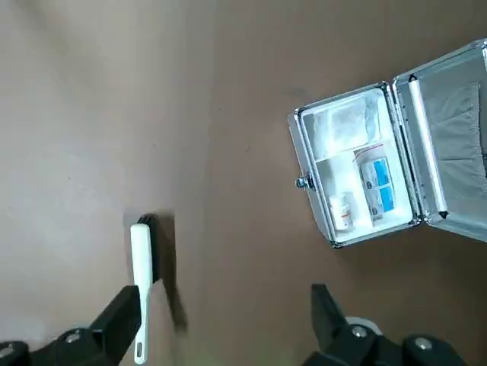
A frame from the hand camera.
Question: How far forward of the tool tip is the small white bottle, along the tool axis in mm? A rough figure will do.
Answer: around 351 millimeters

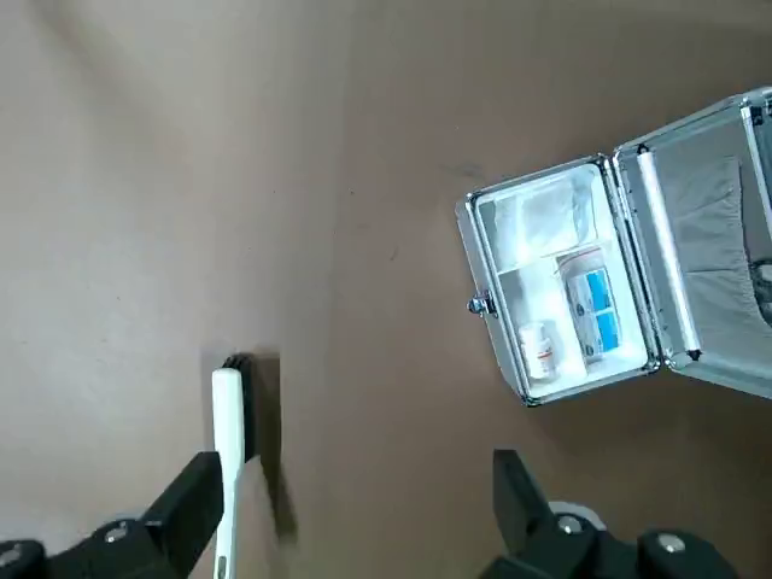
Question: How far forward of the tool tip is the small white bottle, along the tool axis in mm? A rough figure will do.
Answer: around 363 millimeters

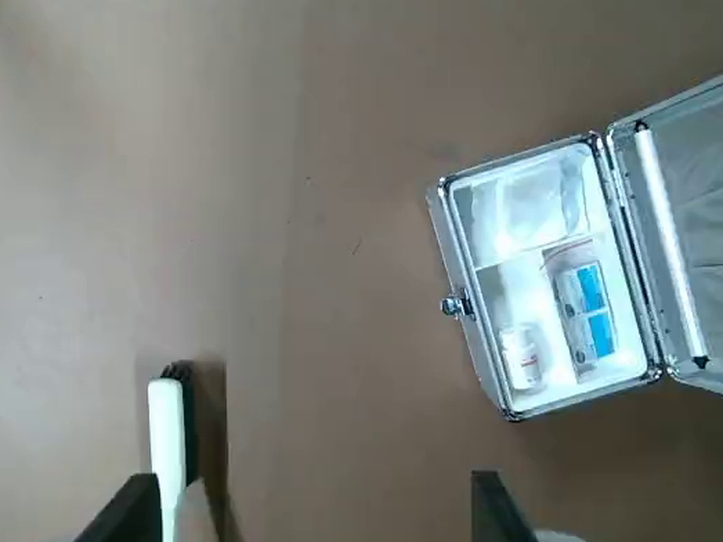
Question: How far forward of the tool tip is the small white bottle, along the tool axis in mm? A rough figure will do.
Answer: around 365 millimeters

